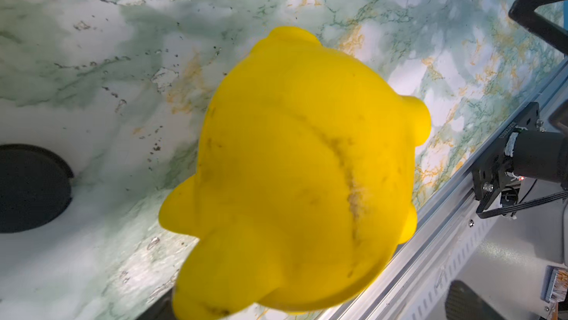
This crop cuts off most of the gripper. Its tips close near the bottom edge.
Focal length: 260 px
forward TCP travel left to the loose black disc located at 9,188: 2.7 centimetres
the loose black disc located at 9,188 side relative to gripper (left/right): left
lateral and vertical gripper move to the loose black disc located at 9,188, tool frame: left: 12.8 centimetres; up: 2.5 centimetres
